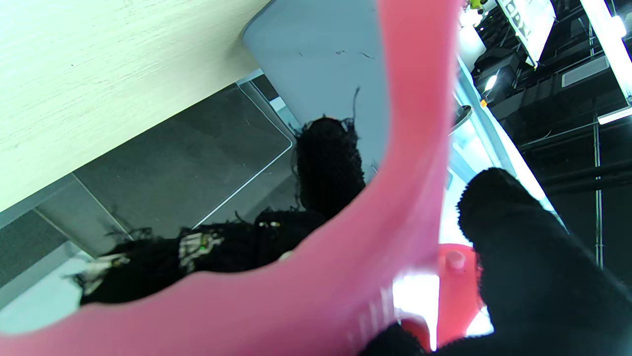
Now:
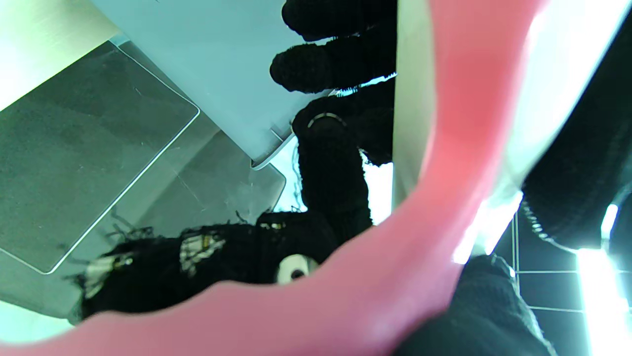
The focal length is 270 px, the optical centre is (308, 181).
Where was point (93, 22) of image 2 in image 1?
[237, 66]
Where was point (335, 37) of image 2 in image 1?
hidden
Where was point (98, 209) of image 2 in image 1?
[201, 213]
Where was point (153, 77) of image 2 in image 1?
[261, 112]
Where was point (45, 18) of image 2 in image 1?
[214, 60]
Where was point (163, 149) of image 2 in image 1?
[258, 172]
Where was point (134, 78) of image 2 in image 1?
[246, 111]
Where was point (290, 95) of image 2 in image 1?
hidden
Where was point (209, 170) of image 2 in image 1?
[292, 197]
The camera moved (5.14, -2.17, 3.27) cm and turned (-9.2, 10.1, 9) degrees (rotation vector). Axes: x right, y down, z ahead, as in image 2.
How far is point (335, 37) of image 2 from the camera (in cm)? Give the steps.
In image 1: hidden, so can't triangulate
Depth ≈ 13.0 cm
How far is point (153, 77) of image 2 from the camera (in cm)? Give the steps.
In image 1: (261, 112)
Lens distortion: small
With the camera's turn undone = (261, 112) rotated by (9.2, -10.1, -9) degrees = (190, 72)
Shift in x = 190 - 153 = 37 px
Pixels from centre = 190 - 308 = -118 px
Depth = (focal length * move right - pixels from centre * move ahead) / shift = (270 * 5.14 - (-118) * 3.27) / 37 = (1387.8 - (-385.86)) / 37 = 1773.66 / 37 = 47.9 cm
